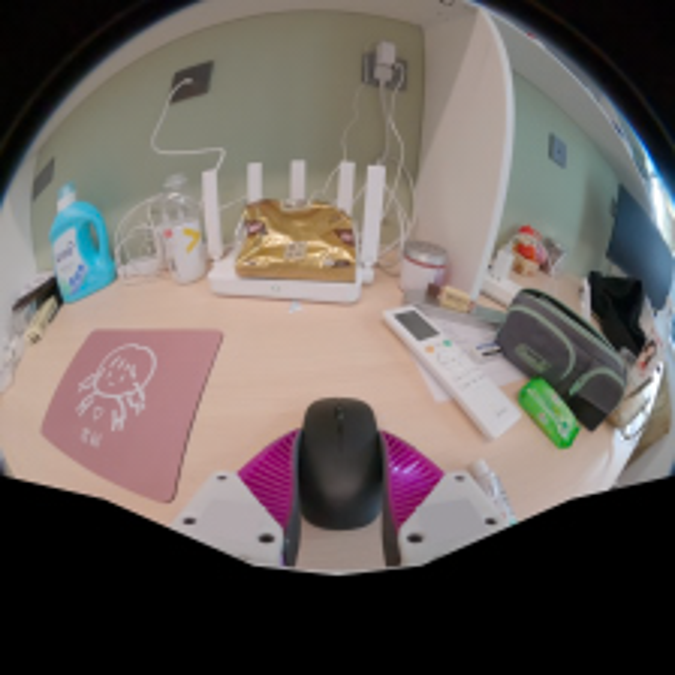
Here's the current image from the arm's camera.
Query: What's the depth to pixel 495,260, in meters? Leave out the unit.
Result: 0.40
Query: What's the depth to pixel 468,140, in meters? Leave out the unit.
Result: 0.27
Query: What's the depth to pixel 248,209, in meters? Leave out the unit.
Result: 0.31
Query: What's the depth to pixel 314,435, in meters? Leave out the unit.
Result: 0.14
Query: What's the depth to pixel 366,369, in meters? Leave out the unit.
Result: 0.27
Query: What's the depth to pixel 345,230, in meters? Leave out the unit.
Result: 0.30
